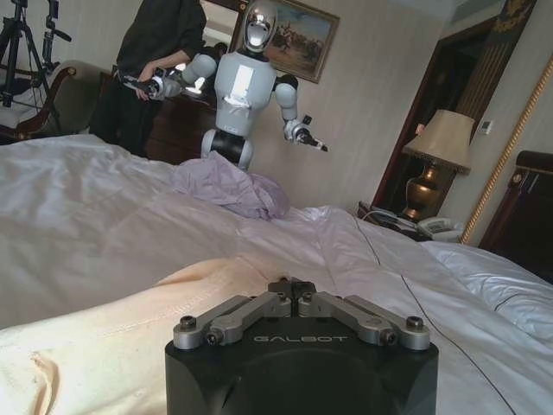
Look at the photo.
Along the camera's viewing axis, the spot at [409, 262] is 111 cm out.
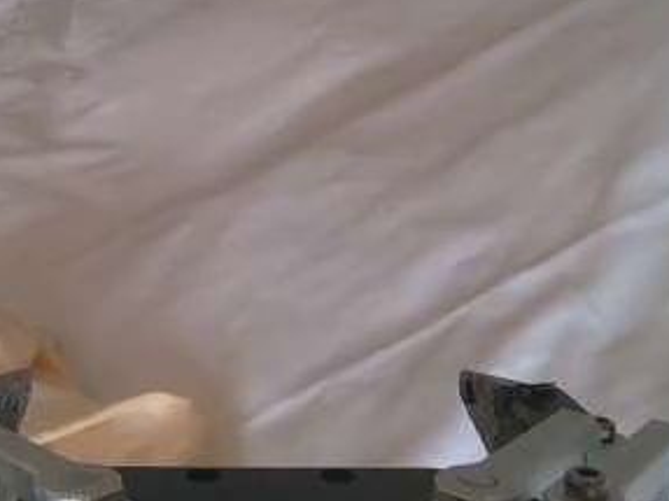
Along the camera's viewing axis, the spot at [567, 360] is 38 cm out.
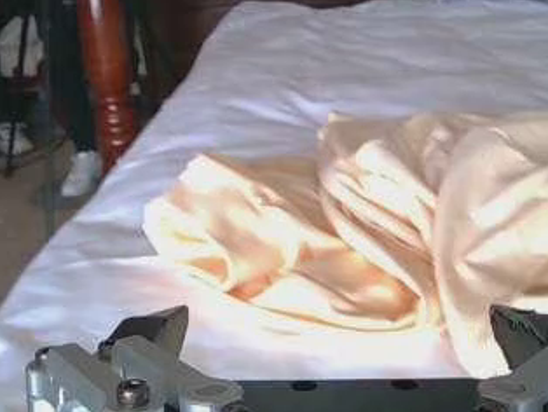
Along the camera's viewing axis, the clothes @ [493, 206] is 42 cm out.
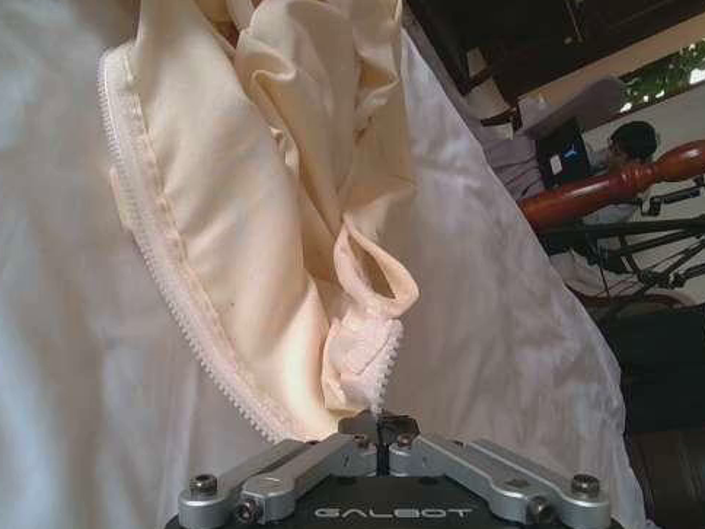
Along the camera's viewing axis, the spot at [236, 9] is 35 cm out.
